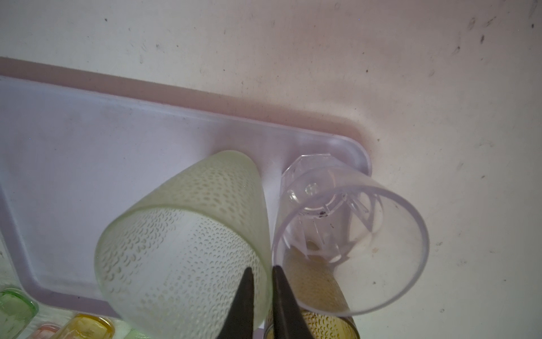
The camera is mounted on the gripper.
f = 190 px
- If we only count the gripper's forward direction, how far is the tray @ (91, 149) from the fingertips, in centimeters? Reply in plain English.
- The gripper's remaining advance to be level with the tray @ (91, 149) is 11.0 cm.
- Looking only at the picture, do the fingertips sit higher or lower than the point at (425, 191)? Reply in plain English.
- The fingertips are lower in the picture.
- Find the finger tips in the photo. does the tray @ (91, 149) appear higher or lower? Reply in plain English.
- The tray @ (91, 149) is higher in the photo.
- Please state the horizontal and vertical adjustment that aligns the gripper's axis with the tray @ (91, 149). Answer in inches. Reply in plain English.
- To line the gripper up with the tray @ (91, 149) in its own frame, it should move 6.7 in left and 0.9 in up.
